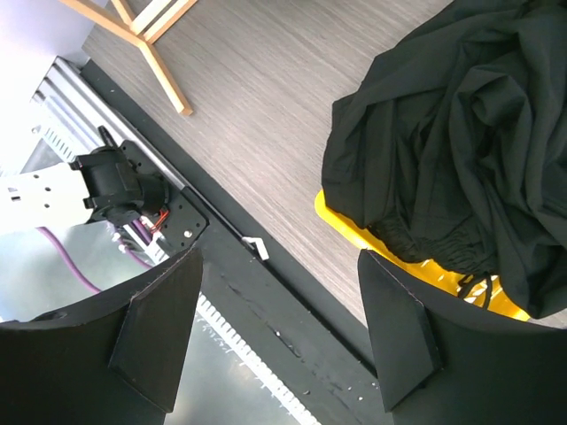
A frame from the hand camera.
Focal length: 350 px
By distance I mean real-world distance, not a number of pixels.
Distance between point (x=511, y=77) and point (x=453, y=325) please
about 0.236 m

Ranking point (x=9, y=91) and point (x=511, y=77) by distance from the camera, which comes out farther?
point (x=9, y=91)

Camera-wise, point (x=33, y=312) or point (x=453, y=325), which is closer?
point (x=453, y=325)

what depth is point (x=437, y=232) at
about 0.326 m

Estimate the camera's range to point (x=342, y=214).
about 0.408 m

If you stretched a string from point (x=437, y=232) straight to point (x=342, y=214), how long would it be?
about 0.113 m

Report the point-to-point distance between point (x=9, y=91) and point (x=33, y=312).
about 0.396 m

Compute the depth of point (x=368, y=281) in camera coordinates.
about 0.132 m

